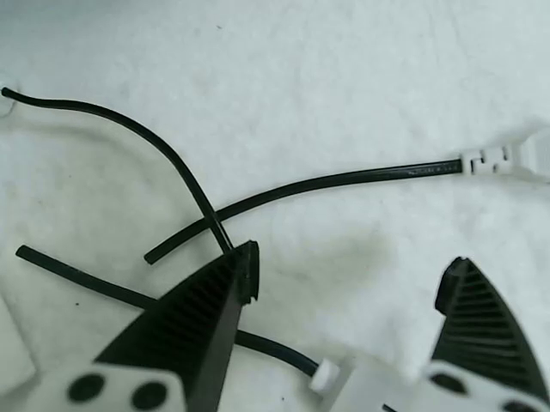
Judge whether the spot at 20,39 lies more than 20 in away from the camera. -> No.
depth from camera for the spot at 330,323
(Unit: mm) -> 152
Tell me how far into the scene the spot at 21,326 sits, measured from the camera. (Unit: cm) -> 17.1
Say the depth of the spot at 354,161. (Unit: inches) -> 6.2
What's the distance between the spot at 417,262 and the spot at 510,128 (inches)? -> 2.5
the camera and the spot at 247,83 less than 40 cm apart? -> Yes.
